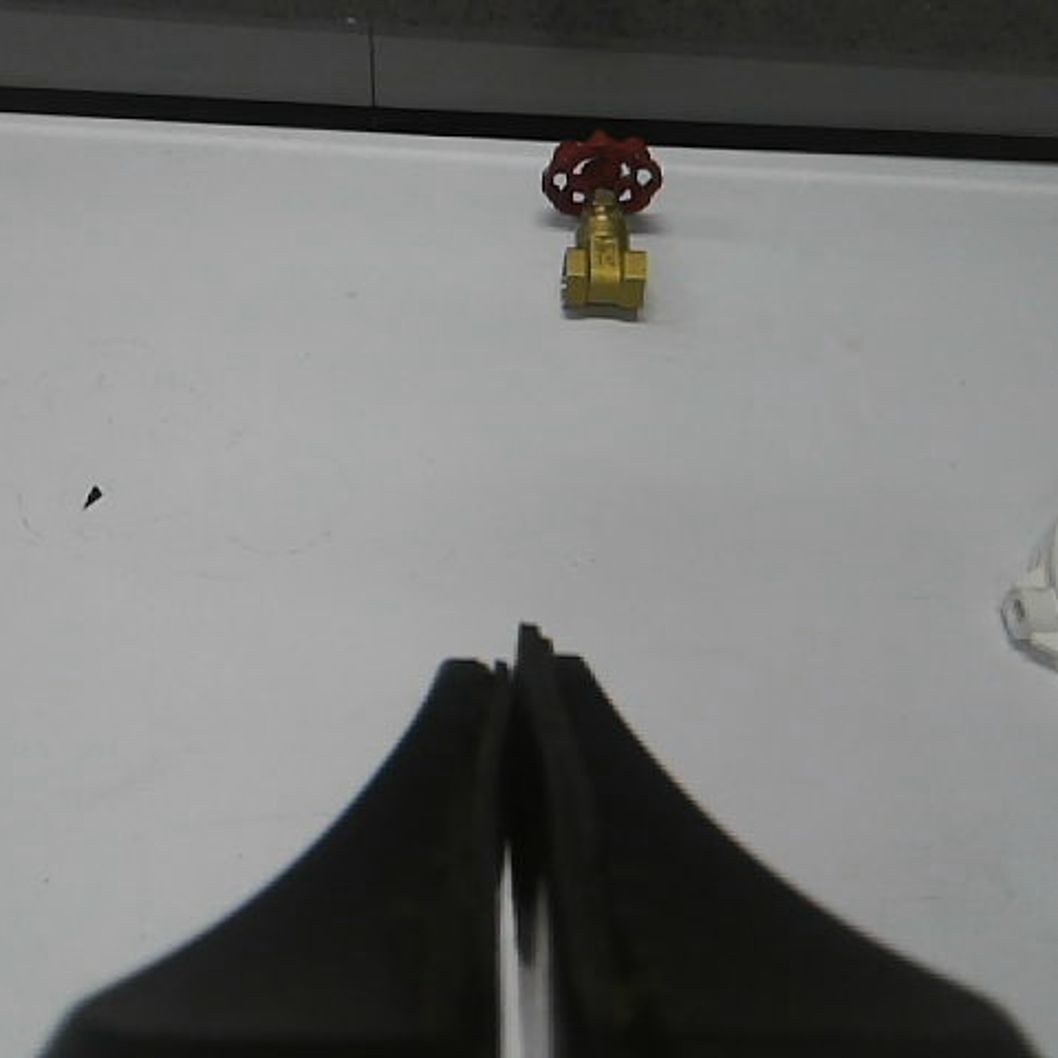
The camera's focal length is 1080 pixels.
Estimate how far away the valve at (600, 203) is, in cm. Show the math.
True size: about 7.7 cm
Endpoints: (597, 304), (603, 132)
Size in the image = sqrt((603 - 597)^2 + (304 - 132)^2) = 172 px
Depth = focal length * true size / size in the image = 1080 * 7.7 / 172 = 48.3 cm
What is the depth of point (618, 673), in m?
0.35
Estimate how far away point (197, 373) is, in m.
0.43
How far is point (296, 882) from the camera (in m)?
0.07
